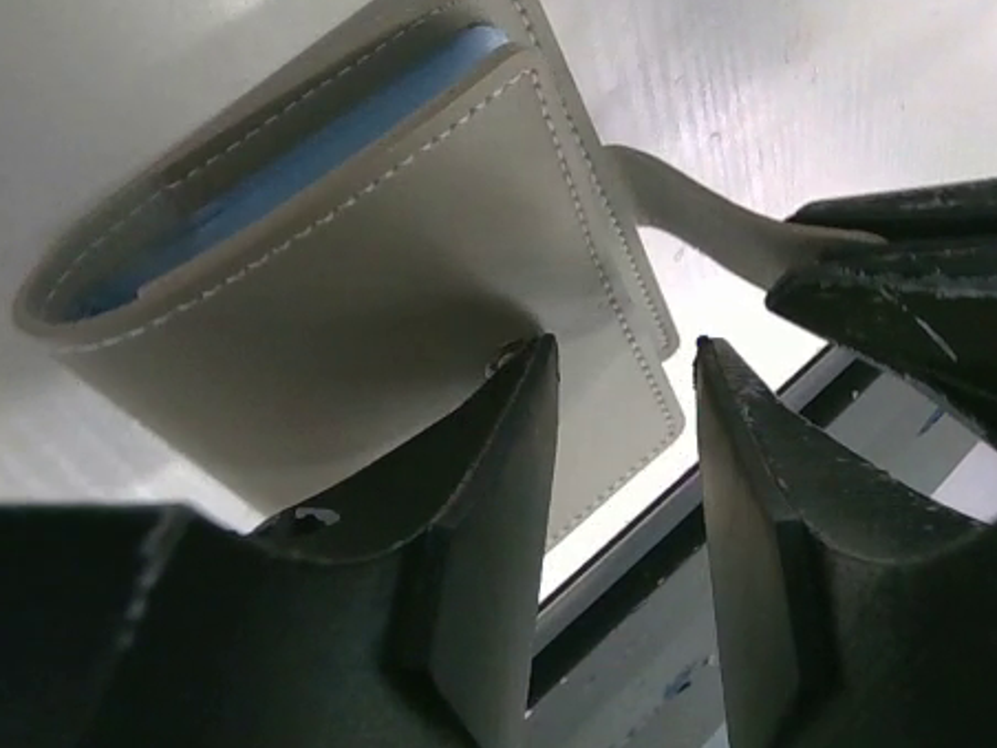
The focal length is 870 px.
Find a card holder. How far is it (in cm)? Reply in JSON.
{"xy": [285, 338], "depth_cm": 12.2}
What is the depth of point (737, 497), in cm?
9.9
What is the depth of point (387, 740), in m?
0.064
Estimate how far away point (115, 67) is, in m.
0.105
